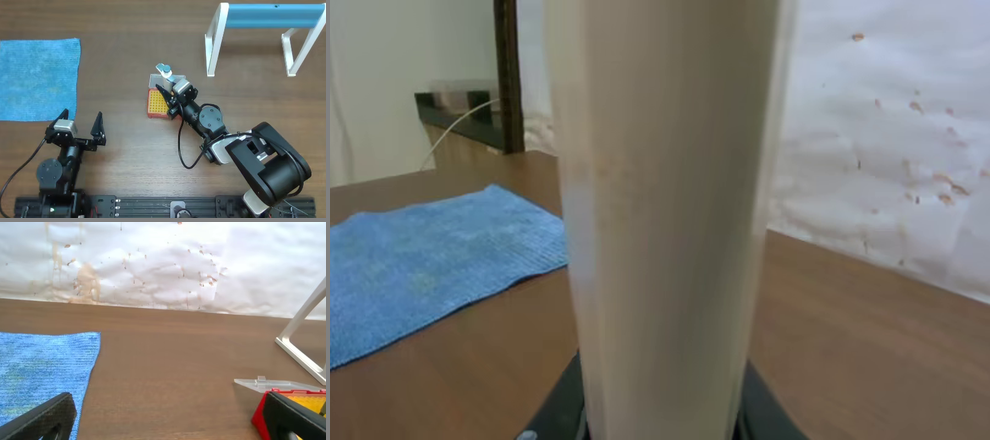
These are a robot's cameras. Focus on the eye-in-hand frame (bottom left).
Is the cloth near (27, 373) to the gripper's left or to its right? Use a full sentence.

With respect to the fingers, the cloth near (27, 373) is located on the left.

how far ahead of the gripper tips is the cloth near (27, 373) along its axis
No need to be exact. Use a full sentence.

Along where the gripper points, the separation between its tips and the cloth near (27, 373) is 0.17 meters.

